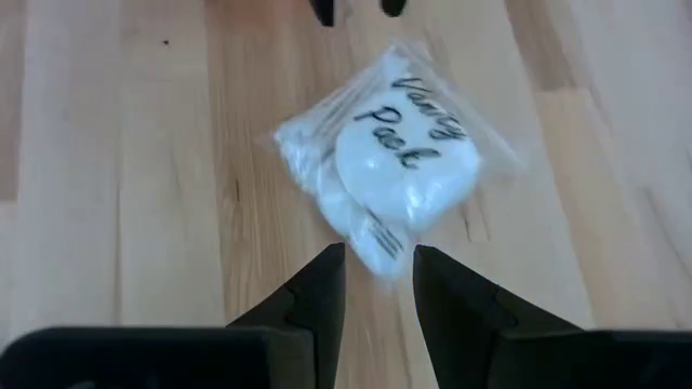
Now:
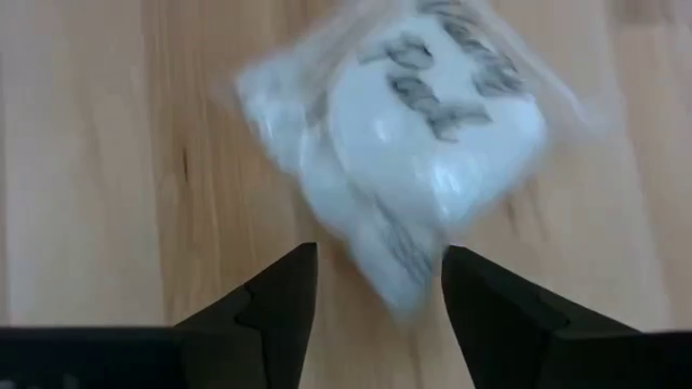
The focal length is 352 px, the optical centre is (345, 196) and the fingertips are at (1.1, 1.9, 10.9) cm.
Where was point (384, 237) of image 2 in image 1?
[373, 231]
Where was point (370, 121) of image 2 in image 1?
[362, 157]
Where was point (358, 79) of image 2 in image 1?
[354, 133]
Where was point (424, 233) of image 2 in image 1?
[399, 229]
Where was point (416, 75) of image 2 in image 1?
[390, 126]
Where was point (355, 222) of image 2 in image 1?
[354, 222]
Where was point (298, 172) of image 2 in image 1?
[316, 192]
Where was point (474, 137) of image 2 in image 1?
[430, 166]
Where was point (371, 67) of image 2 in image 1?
[361, 122]
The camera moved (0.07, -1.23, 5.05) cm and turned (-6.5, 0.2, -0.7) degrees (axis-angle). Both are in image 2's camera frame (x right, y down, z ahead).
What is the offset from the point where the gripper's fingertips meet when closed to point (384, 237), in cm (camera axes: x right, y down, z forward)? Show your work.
In image 1: (373, 231)
Lens distortion: small
With the camera's turn undone = (373, 231) rotated by (6.5, -0.2, 0.7) degrees = (371, 191)
Disparity in y = 191 - 237 = -46 px
Pixels from centre = 191 - 196 = -5 px
Depth = (focal length × move down - pixels from centre × move ahead) / disparity = (352 × (-1.23) - (-5) × 5.05) / (-46) = (-432.96 - (-25.25)) / (-46) = -407.71 / (-46) = 8.9 cm
Right of the camera = (x - centre x) × depth / focal length = (384 - 345) × 8.9 / 352 = 1.0 cm
Down from the camera = (y - centre y) × depth / focal length = (237 - 196) × 8.9 / 352 = 1.0 cm
From the fingertips = (right, down, depth) - fingertips = (1.0, 1.0, 8.9) - (1.1, 1.9, 10.9) = (-0.1, -0.9, -2.0) cm
Between the fingers? maybe
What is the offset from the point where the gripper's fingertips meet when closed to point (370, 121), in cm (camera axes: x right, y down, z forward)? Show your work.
In image 1: (362, 157)
Lens distortion: small
With the camera's turn undone = (362, 157) rotated by (6.5, -0.2, 0.7) degrees = (362, 116)
Disparity in x = 362 - 370 = -8 px, too small to triangulate
Estimated depth ≈ 9.4 cm
Right of the camera = (x - centre x) × depth / focal length = (370 - 345) × 9.4 / 352 = 0.7 cm
Down from the camera = (y - centre y) × depth / focal length = (121 - 196) × 9.4 / 352 = -2.0 cm
From the fingertips = (right, down, depth) - fingertips = (0.7, -2.0, 9.4) - (1.1, 1.9, 10.9) = (-0.4, -3.9, -1.5) cm
Between the fingers? no
